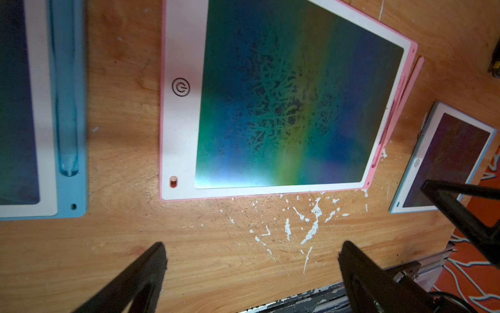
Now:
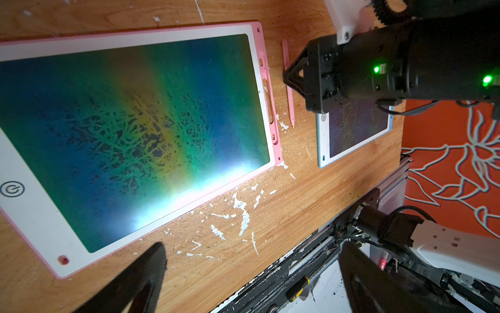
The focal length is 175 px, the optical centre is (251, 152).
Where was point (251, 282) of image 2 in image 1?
[282, 300]
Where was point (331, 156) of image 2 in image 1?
[404, 206]
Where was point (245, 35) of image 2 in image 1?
[402, 50]
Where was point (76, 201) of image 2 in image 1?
[214, 129]
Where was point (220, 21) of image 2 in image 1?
[391, 27]
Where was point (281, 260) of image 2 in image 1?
[315, 291]
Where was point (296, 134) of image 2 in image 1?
[388, 166]
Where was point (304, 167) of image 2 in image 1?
[378, 204]
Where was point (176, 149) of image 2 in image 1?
[306, 125]
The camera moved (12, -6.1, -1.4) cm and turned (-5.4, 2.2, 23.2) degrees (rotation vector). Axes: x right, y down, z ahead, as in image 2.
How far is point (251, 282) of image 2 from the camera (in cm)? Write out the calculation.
Same point in image 1: (282, 300)
Lens distortion: small, but non-square pixels can throw off triangulation
Estimated depth ≈ 31.8 cm
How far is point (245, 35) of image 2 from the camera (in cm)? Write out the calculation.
Same point in image 1: (402, 50)
Lens distortion: small, but non-square pixels can throw off triangulation
Estimated depth ≈ 21.9 cm
